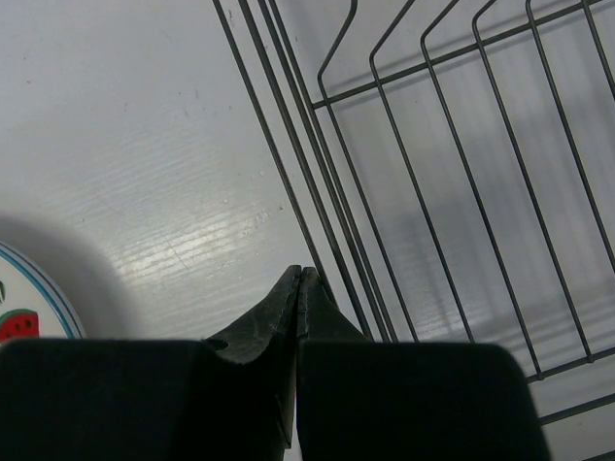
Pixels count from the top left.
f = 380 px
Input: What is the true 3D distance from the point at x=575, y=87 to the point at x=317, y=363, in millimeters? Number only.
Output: 267
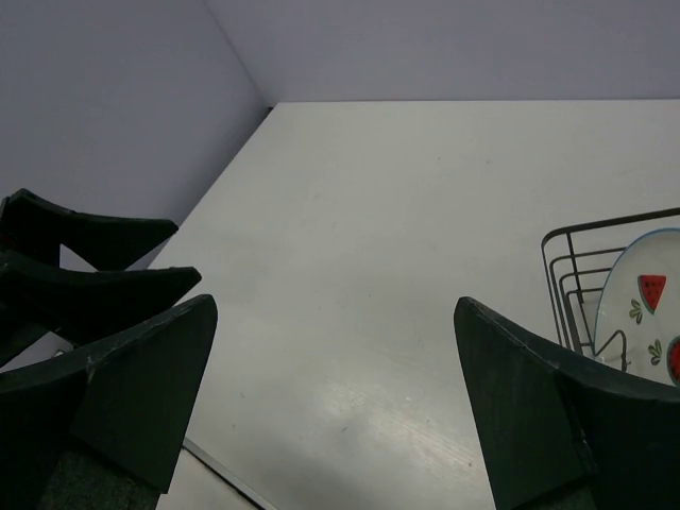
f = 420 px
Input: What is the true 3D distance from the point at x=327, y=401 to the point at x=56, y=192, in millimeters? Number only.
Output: 611
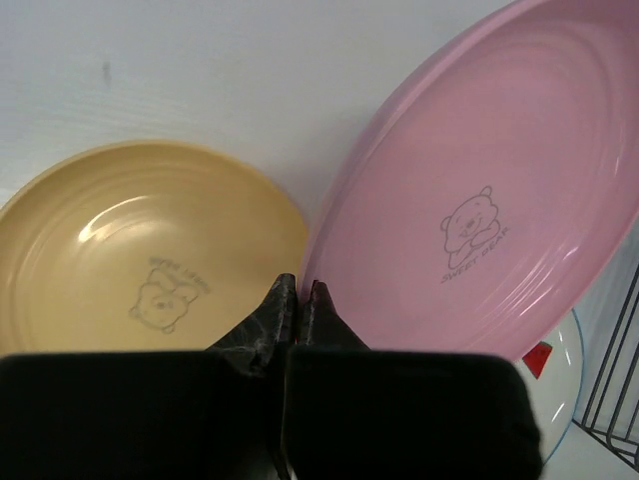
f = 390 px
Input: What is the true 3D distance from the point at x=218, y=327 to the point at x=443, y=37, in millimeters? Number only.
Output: 280
